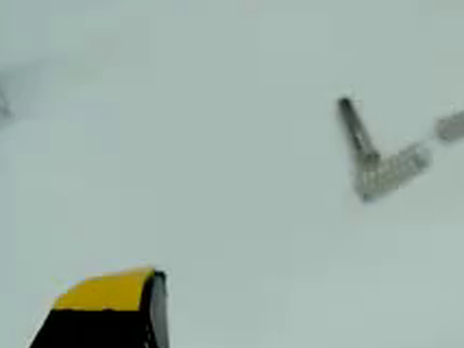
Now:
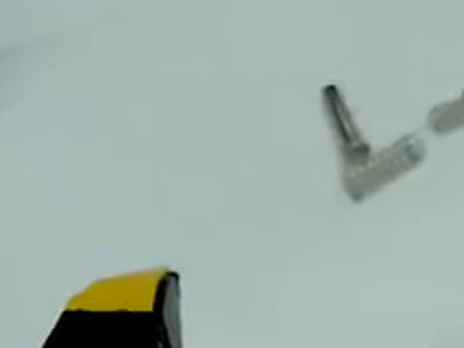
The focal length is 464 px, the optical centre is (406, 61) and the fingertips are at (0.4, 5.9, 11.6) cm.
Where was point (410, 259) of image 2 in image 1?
[415, 258]
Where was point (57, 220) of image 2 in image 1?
[79, 221]
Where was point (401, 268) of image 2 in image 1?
[407, 266]
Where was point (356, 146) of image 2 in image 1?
[367, 154]
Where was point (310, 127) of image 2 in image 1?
[323, 137]
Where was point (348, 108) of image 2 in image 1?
[360, 119]
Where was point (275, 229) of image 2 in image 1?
[290, 230]
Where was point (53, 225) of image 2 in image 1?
[75, 225]
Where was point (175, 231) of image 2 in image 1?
[192, 233]
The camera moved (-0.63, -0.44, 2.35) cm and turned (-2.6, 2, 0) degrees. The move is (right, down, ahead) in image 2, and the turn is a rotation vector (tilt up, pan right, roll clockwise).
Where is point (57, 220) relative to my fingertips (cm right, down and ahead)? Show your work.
Same point in image 1: (79, 221)
Lens distortion: too large to triangulate
Estimated depth ≈ 19.3 cm
Right of the camera ≈ -19.4 cm
Down from the camera ≈ 8.9 cm
From the fingertips = (right, down, depth) - fingertips = (-19.4, 8.9, 19.3) - (0.4, 5.9, 11.6) = (-19.8, 3.0, 7.7) cm
Would the fingertips close on that exact spot? no
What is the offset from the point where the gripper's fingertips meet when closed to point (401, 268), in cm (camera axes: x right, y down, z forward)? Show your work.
Same point in image 1: (407, 266)
Lens distortion: noticeable, but triangulation still works here
Corrected for the turn = (407, 266) rotated by (2.6, -2, 0) degrees = (391, 241)
Shift in y = 241 - 268 = -27 px
Pixels from centre = 241 - 61 = 180 px
Depth = (focal length · move down - pixels from centre · move ahead) / shift = (464 · (-0.44) - 180 · 2.35) / (-27) = (-204.16 - 423) / (-27) = -627.16 / (-27) = 23.2 cm
Right of the camera ≈ -0.2 cm
Down from the camera ≈ 11.2 cm
From the fingertips = (right, down, depth) - fingertips = (-0.2, 11.2, 23.2) - (0.4, 5.9, 11.6) = (-0.6, 5.3, 11.6) cm
Would the fingertips close on that exact spot? no
